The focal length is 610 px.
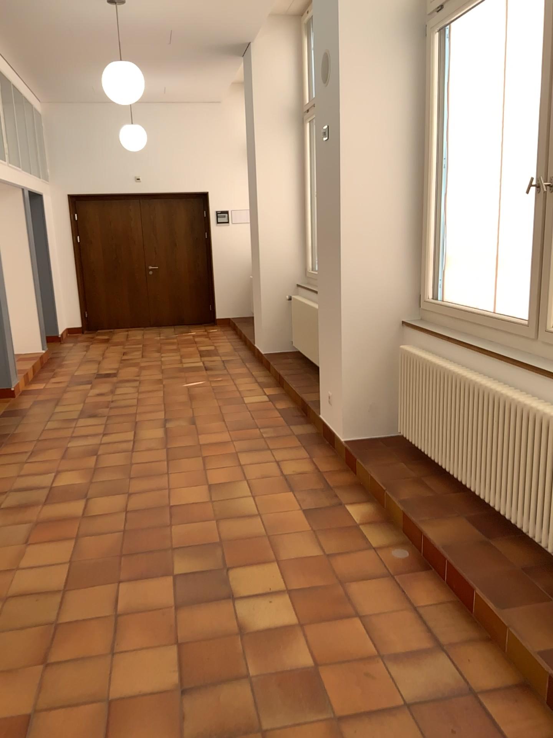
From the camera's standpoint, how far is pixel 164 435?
4.86 m

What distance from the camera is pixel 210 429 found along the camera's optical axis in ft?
16.3

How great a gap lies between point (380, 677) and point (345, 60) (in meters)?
3.44

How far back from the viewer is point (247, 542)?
317 cm

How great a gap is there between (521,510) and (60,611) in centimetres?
206

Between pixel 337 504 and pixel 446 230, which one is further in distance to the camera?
pixel 446 230

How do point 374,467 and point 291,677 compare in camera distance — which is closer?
point 291,677

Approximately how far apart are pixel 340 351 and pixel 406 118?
1581 millimetres

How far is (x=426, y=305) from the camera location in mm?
4070

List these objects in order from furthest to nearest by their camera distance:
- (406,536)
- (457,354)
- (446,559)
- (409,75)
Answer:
(409,75) → (457,354) → (406,536) → (446,559)

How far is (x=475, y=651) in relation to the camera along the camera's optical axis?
2.32 m

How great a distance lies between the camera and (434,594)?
268 centimetres

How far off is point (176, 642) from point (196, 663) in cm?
15

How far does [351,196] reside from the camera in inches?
158

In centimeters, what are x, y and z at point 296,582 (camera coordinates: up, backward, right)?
(-100, -279, 10)

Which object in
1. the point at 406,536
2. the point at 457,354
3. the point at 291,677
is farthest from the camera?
the point at 457,354

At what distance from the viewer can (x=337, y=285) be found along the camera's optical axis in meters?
4.27

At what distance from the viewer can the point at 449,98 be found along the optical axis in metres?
3.96

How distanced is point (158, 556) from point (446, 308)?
89.3 inches

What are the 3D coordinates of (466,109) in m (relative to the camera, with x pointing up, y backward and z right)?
(1.63, -3.98, 1.24)

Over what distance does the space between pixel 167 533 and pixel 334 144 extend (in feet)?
8.72

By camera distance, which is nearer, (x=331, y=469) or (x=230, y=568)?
(x=230, y=568)

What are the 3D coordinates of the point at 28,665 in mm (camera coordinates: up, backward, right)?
(-1146, -2309, -927)
